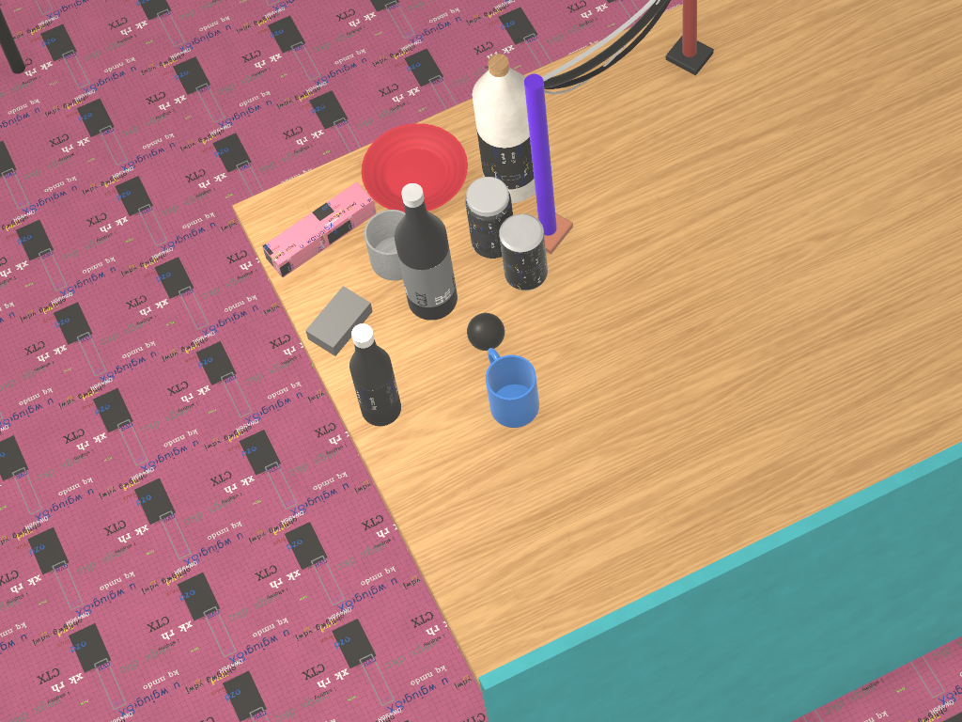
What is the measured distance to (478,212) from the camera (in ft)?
11.126

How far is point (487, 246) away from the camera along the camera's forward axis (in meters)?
3.467

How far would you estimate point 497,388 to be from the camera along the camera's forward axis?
338.3 cm

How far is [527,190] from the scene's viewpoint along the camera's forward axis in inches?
138.94

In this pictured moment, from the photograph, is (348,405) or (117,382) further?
(117,382)

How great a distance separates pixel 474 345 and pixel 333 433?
0.768 meters

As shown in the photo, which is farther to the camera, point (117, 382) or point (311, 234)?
point (117, 382)

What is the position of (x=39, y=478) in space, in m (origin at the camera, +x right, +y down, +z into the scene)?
(-0.791, 0.210, 4.112)

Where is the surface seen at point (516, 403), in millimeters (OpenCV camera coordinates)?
(51, 61, 3298)

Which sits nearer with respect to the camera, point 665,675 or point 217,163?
point 665,675

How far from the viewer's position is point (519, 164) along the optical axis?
3.458m

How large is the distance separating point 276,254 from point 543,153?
0.464 m

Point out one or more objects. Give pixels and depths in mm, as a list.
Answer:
- plate (414, 163): 3591 mm
- block (338, 321): 3440 mm

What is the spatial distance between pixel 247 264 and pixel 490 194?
1.002 metres

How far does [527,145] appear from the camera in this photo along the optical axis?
3.429 m

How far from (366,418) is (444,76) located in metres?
1.257

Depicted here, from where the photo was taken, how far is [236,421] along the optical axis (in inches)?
162.80

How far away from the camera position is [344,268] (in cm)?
351.5
